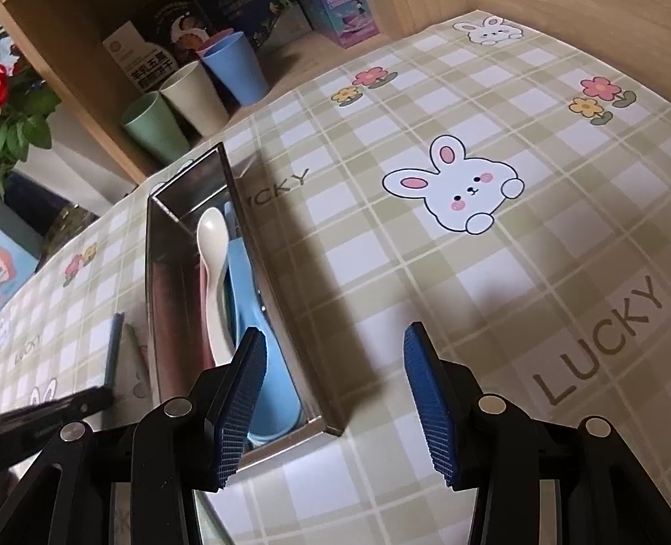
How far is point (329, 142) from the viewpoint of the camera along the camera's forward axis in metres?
0.328

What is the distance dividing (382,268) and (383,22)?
431 mm

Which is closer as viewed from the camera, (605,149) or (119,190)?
(605,149)

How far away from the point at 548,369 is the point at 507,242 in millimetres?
81

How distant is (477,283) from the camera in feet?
0.651

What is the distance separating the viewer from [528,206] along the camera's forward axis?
0.686 ft

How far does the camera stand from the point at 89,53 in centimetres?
39.2

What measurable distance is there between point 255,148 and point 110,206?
0.964ft

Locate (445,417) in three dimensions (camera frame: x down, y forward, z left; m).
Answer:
(0.034, 0.079, -0.026)

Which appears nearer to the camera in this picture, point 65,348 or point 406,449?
point 406,449

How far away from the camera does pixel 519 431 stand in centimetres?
6.8

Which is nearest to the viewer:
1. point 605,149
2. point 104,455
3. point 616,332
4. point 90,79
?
point 104,455

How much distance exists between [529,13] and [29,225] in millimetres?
978

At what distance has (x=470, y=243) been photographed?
21.4cm

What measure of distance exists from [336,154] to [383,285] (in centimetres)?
14.7

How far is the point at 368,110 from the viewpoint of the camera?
33.6 centimetres

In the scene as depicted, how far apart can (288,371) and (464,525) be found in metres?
0.114

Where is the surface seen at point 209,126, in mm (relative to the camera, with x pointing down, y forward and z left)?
(-216, 493, 188)

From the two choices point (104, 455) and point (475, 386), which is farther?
point (475, 386)

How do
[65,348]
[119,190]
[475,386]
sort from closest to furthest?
1. [475,386]
2. [65,348]
3. [119,190]

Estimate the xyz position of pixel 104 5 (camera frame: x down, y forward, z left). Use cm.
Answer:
(-51.8, 46.9, 45.9)

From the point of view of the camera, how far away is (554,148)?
22.4 cm

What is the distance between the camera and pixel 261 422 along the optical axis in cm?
17.1
